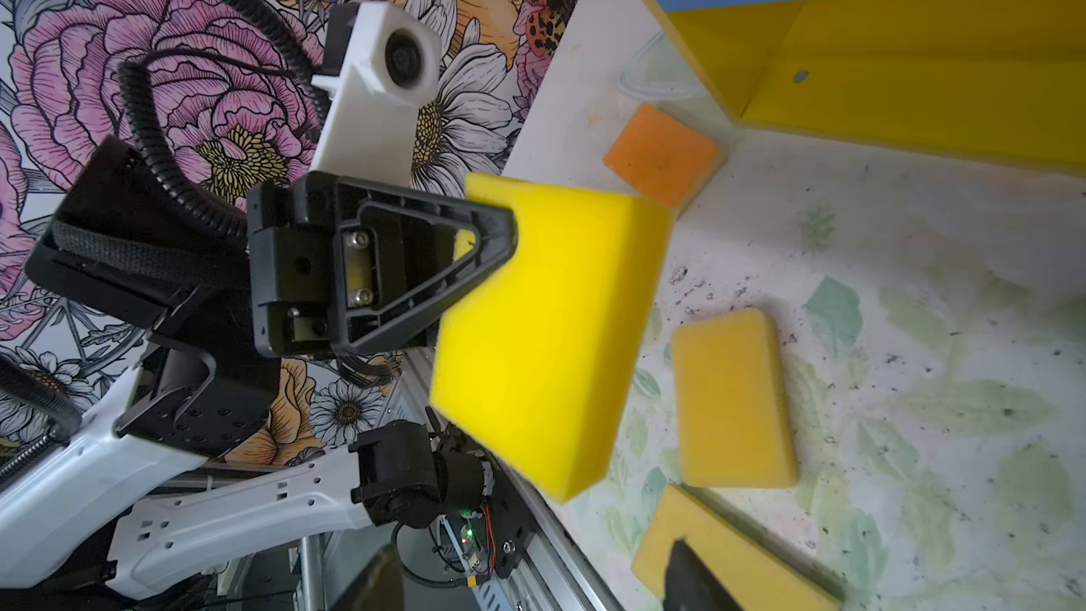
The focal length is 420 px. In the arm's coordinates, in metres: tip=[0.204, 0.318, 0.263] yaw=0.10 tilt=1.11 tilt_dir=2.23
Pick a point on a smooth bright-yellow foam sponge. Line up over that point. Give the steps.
Smooth bright-yellow foam sponge: pixel (538, 345)
Spot straight below the gripper: (835, 532)
Offset right in the image ≈ -0.014 m
Offset up in the image ≈ 0.057 m
Image right, in the arm's axes = (cos(yaw), sin(yaw)) = (cos(0.10), sin(0.10)) = (0.995, 0.100)
Image up, in the arm's axes = (-sin(yaw), cos(yaw)) = (-0.100, 0.995)
Move = offset right · image right + offset up · image up = -0.014 · (0.995, 0.100) + 0.057 · (-0.100, 0.995) = (-0.020, 0.055) m
Goal = tip + move = (0.204, 0.318) + (-0.020, 0.055) = (0.184, 0.373) m
Distance to move = √((-0.020)² + 0.055²) = 0.059 m
Lined up to begin with (within 0.02 m)? 0.059 ≥ 0.02, so no
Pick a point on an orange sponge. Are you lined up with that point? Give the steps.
Orange sponge: pixel (664, 158)
Spot straight below the gripper: (835, 532)
Offset right in the image ≈ -0.061 m
Offset up in the image ≈ 0.297 m
Image right, in the arm's axes = (cos(yaw), sin(yaw)) = (cos(0.10), sin(0.10)) = (0.995, 0.100)
Image up, in the arm's axes = (-sin(yaw), cos(yaw)) = (-0.100, 0.995)
Move = offset right · image right + offset up · image up = -0.061 · (0.995, 0.100) + 0.297 · (-0.100, 0.995) = (-0.090, 0.289) m
Goal = tip + move = (0.204, 0.318) + (-0.090, 0.289) = (0.114, 0.607) m
Distance to move = √((-0.090)² + 0.289²) = 0.303 m
Lined up (within 0.02 m)? 0.303 ≥ 0.02, so no
